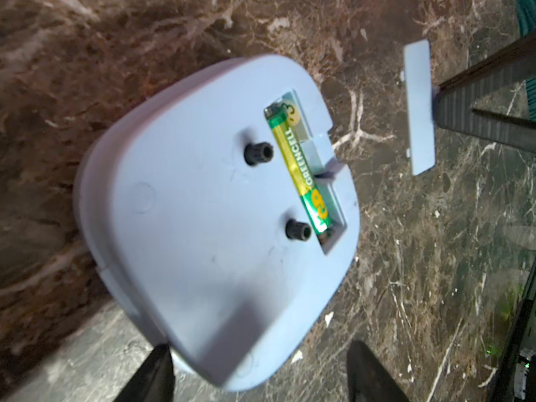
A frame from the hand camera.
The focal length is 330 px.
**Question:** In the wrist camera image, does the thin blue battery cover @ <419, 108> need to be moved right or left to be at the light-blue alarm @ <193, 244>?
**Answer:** left

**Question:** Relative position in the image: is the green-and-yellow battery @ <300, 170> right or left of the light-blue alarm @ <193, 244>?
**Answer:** right

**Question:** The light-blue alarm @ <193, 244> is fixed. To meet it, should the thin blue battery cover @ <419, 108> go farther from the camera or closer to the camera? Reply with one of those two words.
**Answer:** closer

